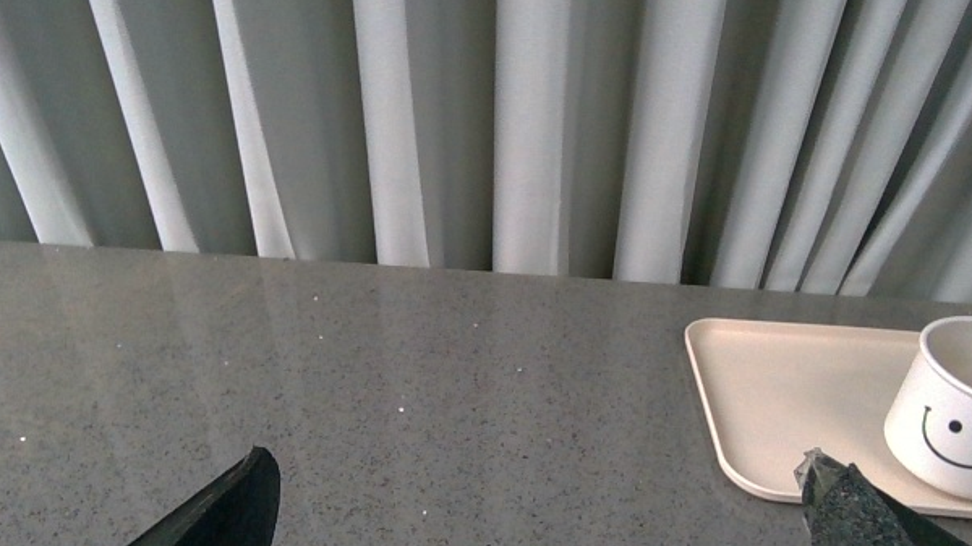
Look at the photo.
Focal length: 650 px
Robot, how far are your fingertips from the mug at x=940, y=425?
41.3 cm
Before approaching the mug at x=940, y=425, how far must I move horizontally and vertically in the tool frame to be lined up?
right by 28.2 cm and down by 17.9 cm
